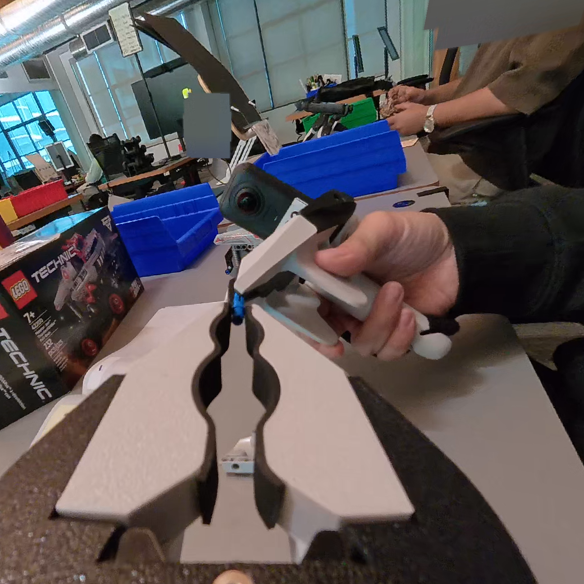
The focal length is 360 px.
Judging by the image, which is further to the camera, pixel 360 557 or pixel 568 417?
pixel 568 417

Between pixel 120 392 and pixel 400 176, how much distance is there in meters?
0.855

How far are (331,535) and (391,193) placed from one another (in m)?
0.750

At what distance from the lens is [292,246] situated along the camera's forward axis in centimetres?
18.3

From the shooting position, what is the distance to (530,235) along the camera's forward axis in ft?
0.900

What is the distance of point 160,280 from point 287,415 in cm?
58.2

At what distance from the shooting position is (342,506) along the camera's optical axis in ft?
0.205

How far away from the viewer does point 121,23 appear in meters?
3.206

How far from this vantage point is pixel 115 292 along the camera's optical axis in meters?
0.490

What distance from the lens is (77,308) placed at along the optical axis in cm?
39.9

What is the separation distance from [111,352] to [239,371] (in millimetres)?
195

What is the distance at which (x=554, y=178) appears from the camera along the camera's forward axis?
1.238 meters

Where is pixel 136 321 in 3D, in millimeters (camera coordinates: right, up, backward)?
(-221, -42, -481)

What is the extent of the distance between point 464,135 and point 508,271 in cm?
98.1

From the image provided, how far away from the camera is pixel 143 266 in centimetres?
63.6

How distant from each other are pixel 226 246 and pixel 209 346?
2.030 feet

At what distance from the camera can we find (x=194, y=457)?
6.8cm

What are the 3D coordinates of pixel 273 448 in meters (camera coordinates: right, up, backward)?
(-0.004, -0.033, -0.072)

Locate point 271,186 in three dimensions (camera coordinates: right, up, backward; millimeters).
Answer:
(-20, 78, -295)
